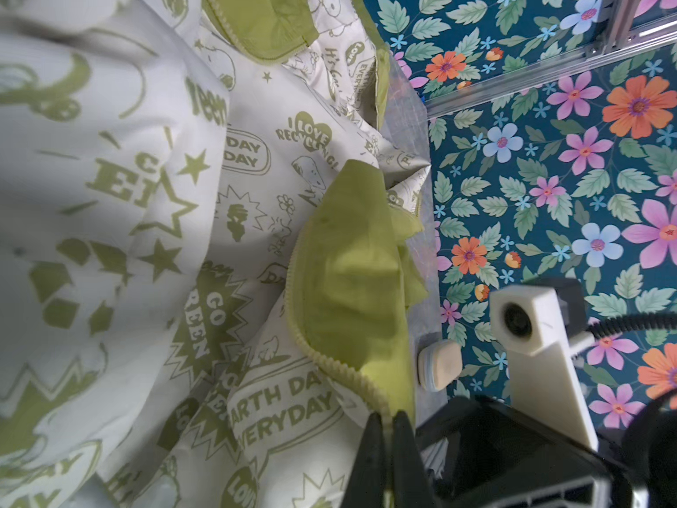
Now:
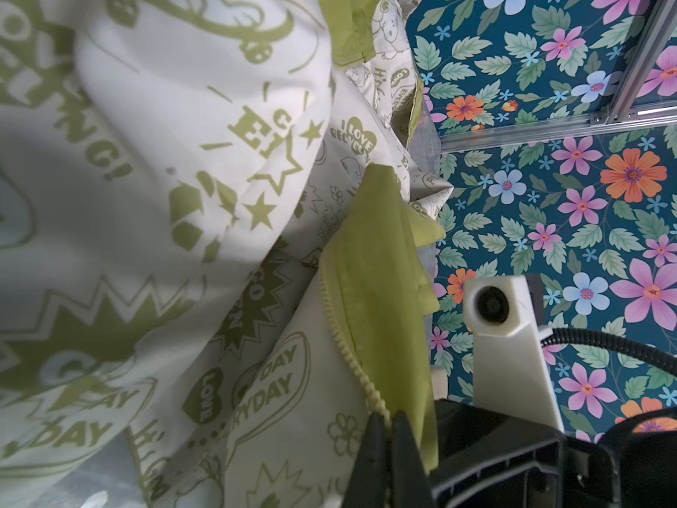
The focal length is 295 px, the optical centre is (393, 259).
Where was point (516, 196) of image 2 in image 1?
[513, 152]
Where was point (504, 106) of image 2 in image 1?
[488, 56]
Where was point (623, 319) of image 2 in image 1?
[639, 266]
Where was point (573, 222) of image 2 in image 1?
[577, 170]
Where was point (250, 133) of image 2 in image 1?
[116, 185]
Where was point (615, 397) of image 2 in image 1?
[636, 347]
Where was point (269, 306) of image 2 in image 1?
[234, 327]
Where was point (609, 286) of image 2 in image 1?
[621, 233]
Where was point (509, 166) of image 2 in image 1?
[502, 121]
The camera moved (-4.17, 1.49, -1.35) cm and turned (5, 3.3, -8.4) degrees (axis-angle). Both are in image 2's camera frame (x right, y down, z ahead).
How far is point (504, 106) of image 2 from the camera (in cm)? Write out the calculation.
In image 1: (488, 56)
Lens distortion: small, but non-square pixels can throw off triangulation
Depth by eye ≈ 68.4 cm
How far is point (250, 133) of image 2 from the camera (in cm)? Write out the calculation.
In image 1: (116, 185)
Lens distortion: small, but non-square pixels can throw off triangulation
Depth by eye ≈ 10.8 cm
